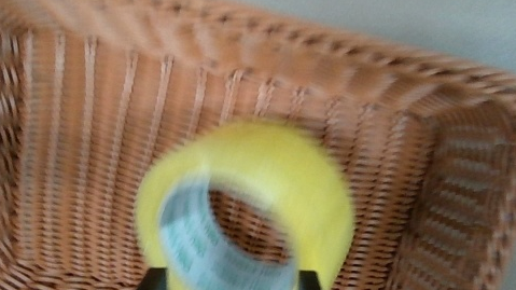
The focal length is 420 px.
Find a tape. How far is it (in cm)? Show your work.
Position in the image: (267, 164)
Endpoints: (157, 162), (332, 283)
Size in the image = √((332 - 157)² + (283 - 162)²) = 213 px
Physical size ≈ 11.2 cm
Depth = focal length · physical size / size in the image = 420 · 11.2 / 213 = 22.1 cm
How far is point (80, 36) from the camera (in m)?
0.266
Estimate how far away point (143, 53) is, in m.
0.267
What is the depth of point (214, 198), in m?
0.292
